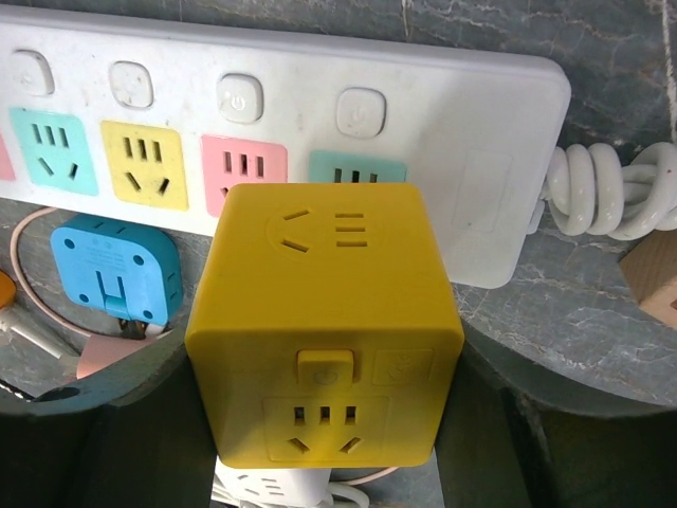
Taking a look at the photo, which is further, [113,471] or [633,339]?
[633,339]

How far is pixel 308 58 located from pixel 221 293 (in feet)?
0.275

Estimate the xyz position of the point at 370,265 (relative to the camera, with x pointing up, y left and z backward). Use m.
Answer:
(-0.003, -0.008, -0.107)

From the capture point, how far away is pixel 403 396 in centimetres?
10.4

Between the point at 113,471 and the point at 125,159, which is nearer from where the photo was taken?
the point at 113,471

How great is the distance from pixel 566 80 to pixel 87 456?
0.476 feet

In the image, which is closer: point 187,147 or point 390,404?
point 390,404

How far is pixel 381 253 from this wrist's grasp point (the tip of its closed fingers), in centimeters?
4.5

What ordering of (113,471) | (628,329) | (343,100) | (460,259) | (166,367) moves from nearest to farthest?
(113,471) → (166,367) → (343,100) → (460,259) → (628,329)

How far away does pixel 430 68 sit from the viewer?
13.7cm

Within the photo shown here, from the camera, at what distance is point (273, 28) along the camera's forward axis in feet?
0.554

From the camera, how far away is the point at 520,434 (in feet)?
0.229

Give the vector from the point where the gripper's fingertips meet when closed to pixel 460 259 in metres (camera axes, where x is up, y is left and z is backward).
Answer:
(0.015, -0.048, -0.018)

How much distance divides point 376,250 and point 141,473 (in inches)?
2.65

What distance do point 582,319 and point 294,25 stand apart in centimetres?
17.2

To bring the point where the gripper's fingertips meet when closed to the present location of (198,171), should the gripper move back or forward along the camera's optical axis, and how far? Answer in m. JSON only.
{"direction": "forward", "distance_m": 0.024}

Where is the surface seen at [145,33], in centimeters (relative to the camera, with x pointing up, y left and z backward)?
(7.4, 6.5, -15.2)

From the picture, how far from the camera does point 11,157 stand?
191 millimetres

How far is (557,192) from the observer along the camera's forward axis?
0.151 metres

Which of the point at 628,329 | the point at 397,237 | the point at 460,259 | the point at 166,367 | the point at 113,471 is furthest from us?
the point at 628,329

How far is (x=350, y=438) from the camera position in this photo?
0.113 metres

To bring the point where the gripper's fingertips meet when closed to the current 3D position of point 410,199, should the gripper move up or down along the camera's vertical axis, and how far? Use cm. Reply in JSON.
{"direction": "up", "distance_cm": 3.3}

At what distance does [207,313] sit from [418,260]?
5.0 cm

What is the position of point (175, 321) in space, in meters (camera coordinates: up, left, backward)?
(-0.039, 0.095, -0.264)

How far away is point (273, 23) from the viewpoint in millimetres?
168

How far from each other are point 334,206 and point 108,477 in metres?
0.082

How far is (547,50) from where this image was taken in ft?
0.502
